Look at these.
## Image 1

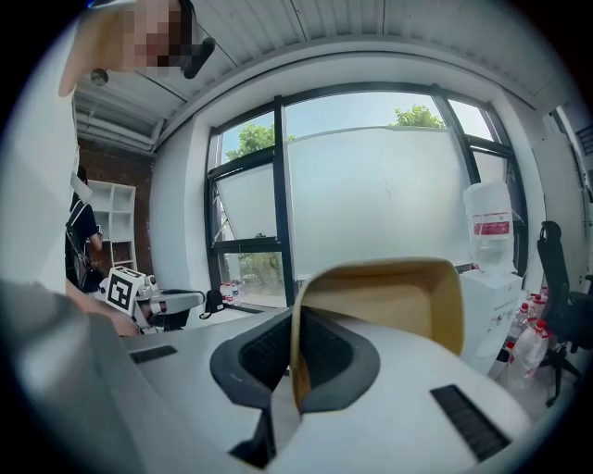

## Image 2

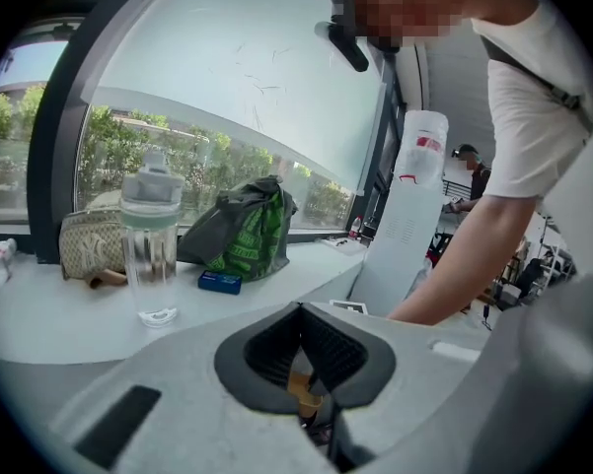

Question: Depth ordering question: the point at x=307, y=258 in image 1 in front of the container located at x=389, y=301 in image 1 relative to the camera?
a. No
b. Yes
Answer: a

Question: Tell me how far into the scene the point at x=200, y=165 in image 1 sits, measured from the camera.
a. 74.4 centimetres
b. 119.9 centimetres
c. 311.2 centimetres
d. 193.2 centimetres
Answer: b

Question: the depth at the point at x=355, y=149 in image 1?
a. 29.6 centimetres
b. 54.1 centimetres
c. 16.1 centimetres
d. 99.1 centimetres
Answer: d

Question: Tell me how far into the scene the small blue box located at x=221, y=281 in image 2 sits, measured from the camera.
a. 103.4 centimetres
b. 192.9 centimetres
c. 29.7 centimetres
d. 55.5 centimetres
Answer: c

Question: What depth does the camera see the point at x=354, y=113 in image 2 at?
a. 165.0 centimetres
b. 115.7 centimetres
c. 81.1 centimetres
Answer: c

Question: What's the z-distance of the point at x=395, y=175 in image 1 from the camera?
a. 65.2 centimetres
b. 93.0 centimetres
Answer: b

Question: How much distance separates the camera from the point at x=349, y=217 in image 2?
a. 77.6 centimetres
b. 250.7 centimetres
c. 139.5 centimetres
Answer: c

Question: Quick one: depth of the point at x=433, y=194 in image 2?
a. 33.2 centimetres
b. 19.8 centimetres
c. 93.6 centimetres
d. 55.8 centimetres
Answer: d

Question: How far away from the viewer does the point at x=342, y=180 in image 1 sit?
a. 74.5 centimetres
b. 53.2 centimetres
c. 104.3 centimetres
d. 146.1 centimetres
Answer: c

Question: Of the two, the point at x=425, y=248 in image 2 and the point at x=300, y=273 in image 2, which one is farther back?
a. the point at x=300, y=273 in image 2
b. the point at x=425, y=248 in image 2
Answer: b

